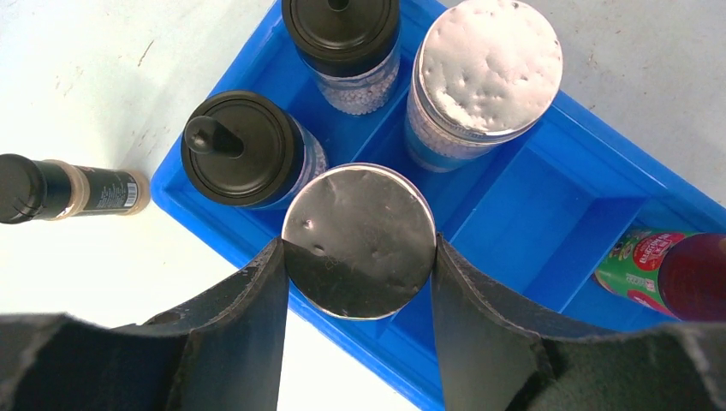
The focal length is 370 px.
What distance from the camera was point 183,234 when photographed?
0.313 metres

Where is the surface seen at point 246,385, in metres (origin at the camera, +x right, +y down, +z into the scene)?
(-0.028, 0.042, 0.085)

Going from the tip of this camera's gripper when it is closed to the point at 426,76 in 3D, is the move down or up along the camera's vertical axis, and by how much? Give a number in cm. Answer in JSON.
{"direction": "up", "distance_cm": 6.8}

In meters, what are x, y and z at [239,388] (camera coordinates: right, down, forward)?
(-0.028, 0.040, 0.080)

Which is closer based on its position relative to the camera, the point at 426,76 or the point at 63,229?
the point at 426,76

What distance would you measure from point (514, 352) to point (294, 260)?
0.087 meters

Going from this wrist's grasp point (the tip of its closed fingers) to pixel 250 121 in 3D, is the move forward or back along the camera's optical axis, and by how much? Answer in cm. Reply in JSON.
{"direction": "forward", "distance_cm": 4.1}

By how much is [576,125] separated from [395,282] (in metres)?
0.155

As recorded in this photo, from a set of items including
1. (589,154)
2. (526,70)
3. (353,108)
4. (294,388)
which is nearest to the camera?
(526,70)

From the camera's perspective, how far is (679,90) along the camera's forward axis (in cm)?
28.7

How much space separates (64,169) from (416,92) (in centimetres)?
23.1

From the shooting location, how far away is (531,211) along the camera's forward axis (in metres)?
0.290

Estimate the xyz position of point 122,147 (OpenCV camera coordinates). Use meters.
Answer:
(-0.209, -0.050, 0.315)

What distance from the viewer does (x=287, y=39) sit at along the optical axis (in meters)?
0.233

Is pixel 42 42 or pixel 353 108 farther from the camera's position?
pixel 42 42

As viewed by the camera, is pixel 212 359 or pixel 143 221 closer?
pixel 212 359

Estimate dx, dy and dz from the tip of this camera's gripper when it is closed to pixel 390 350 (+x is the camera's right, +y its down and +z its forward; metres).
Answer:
(0.017, 0.073, 0.079)

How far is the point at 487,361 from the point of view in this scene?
0.078 metres

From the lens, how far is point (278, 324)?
0.115m

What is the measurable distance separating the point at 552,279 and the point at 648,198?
0.264ft

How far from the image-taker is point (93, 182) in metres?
0.254

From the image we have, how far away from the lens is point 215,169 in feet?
0.628

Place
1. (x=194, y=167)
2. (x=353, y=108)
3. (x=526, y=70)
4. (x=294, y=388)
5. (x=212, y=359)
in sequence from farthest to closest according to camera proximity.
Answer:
1. (x=294, y=388)
2. (x=353, y=108)
3. (x=194, y=167)
4. (x=526, y=70)
5. (x=212, y=359)

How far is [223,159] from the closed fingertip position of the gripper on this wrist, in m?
0.092

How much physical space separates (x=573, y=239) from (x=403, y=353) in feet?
0.507

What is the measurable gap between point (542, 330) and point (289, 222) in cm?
9.3

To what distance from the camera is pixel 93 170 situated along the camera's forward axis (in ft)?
0.859
